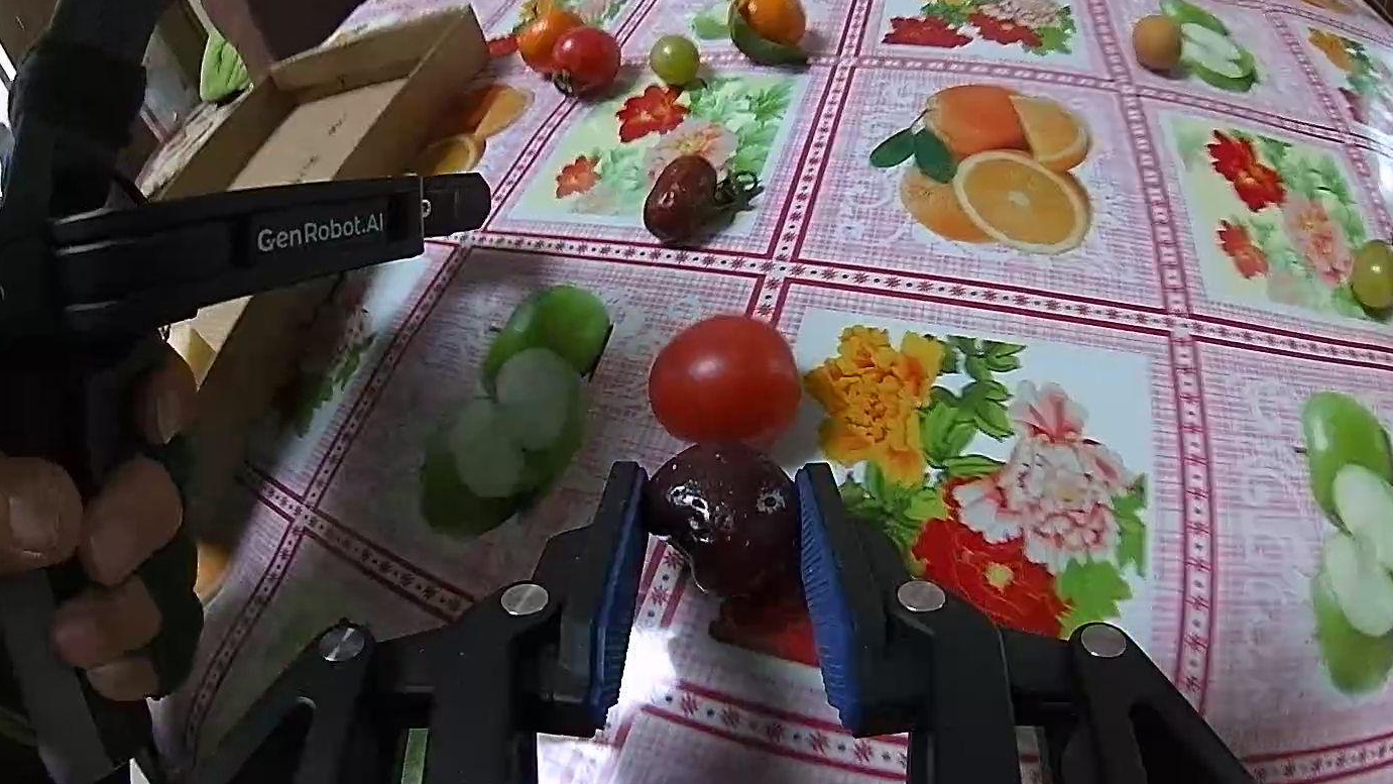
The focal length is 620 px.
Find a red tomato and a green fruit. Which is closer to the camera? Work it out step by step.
Red tomato: pixel (725, 380), depth ≈ 13.5 cm
Green fruit: pixel (675, 57), depth ≈ 25.0 cm
Depths: 13.5 < 25.0
Answer: red tomato
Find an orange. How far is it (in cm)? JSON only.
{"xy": [1028, 207], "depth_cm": 17.9}
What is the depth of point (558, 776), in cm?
10.6
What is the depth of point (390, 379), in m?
0.191
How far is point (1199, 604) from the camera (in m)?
0.097
